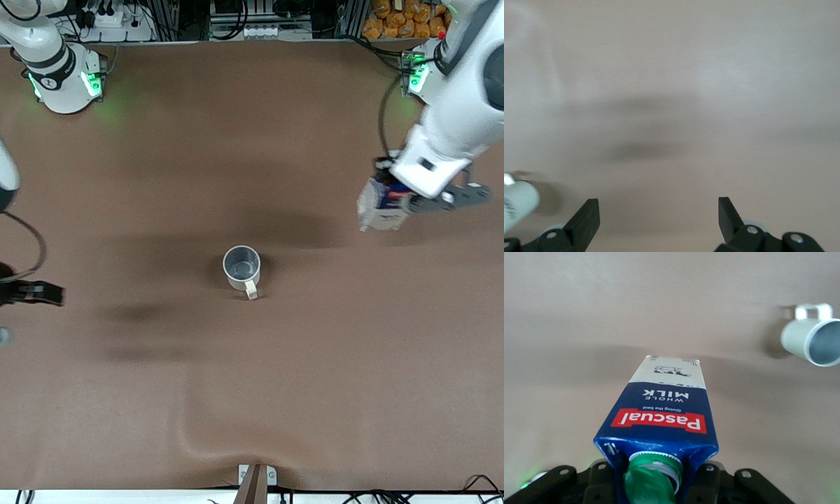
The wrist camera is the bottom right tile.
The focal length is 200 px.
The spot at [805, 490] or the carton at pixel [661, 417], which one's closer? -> the carton at pixel [661, 417]
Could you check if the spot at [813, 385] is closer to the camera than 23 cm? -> no
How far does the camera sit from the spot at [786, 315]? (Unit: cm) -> about 43.0 cm
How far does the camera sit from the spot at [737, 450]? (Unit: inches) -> about 21.8 in
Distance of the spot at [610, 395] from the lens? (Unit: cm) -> about 50.1 cm
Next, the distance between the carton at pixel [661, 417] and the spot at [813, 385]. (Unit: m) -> about 0.497 m
